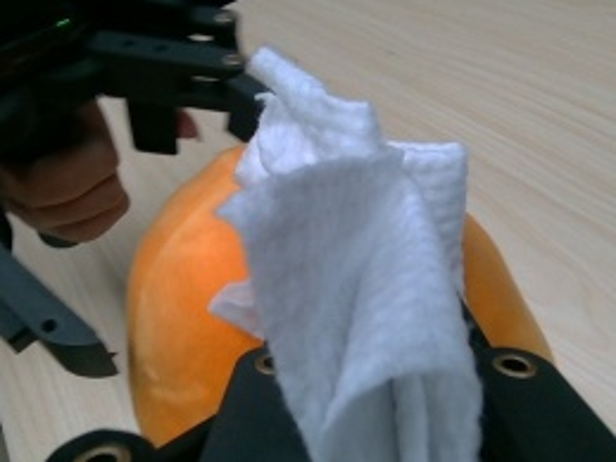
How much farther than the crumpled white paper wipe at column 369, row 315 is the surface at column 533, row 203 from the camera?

Approx. 21.4 cm.

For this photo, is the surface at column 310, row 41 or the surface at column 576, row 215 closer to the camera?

The surface at column 576, row 215.

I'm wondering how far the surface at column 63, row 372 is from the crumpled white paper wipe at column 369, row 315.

Approx. 24.1 cm.

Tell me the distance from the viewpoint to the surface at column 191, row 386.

Approx. 10.1 cm.

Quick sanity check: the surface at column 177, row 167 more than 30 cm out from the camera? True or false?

True.

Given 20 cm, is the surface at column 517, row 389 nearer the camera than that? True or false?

True.

